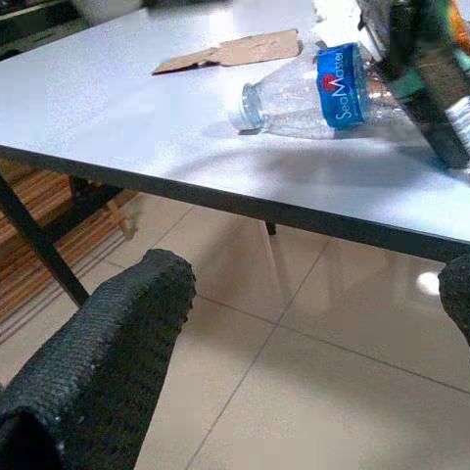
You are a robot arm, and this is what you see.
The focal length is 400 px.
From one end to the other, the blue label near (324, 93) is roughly forty-eight millimetres.
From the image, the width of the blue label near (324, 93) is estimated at twenty-eight millimetres.
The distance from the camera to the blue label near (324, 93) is two hundred forty millimetres.
